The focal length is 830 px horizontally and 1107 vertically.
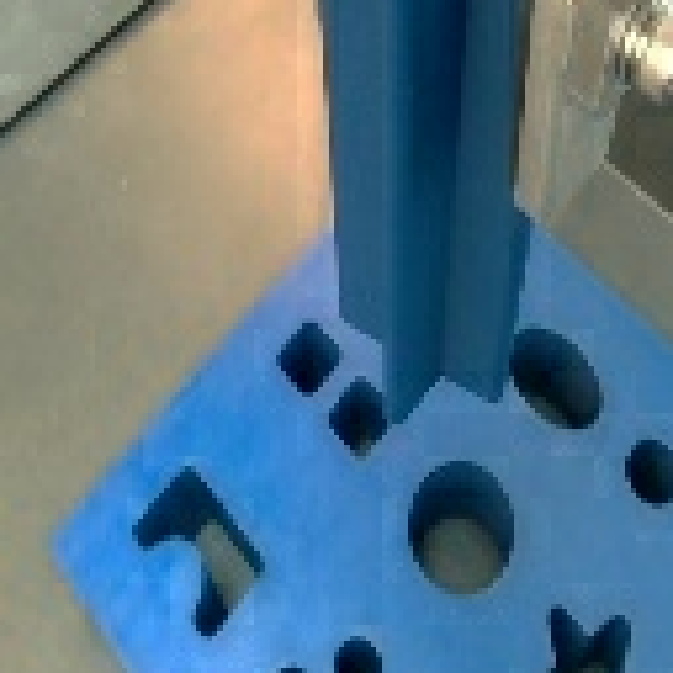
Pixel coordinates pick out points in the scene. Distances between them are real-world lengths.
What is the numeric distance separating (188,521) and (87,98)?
0.231 m

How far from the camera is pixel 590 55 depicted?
0.107 m

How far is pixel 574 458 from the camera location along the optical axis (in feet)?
1.136

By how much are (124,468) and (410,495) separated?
12.2cm

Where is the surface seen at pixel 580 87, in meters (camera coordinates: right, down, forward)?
(0.034, -0.026, 0.111)

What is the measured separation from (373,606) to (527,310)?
0.122 meters

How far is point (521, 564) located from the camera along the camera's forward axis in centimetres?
33.2

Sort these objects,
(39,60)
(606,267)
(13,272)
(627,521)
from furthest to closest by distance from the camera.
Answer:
1. (39,60)
2. (13,272)
3. (606,267)
4. (627,521)

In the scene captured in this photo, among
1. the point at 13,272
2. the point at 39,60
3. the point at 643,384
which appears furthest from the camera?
the point at 39,60

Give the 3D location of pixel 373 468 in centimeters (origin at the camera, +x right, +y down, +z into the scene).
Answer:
(1.6, 4.1, 35.3)

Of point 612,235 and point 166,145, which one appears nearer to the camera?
point 612,235

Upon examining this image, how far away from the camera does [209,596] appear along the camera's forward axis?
350 mm

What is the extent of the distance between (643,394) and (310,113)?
0.776ft

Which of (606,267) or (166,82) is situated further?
(166,82)

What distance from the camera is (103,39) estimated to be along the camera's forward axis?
1.734 ft

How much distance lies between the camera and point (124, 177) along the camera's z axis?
1.595 ft

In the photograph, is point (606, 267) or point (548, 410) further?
point (606, 267)

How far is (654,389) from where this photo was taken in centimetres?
35.4

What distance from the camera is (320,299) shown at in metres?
0.387

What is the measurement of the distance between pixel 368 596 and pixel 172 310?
17.6cm

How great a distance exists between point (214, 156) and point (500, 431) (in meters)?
0.223

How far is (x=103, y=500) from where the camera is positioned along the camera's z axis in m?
0.360

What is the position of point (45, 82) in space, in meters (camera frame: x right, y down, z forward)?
(-0.178, -0.117, 0.514)
